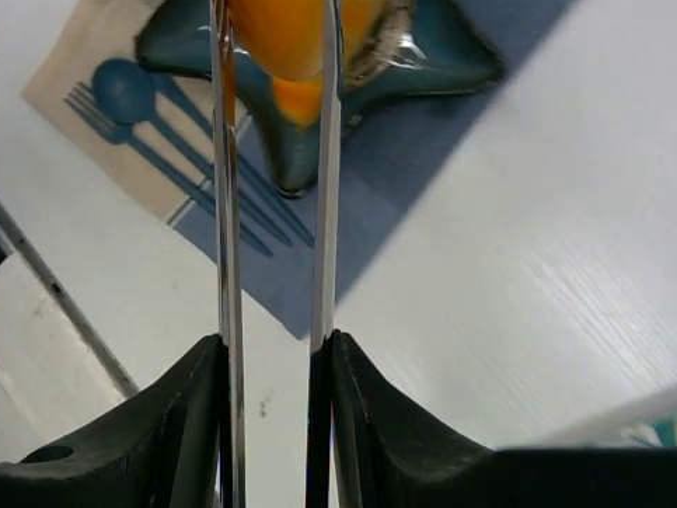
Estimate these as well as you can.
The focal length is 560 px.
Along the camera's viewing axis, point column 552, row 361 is 13.4in out.
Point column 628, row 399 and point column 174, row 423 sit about 12.7in from each other.
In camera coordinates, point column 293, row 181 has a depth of 12.7in.
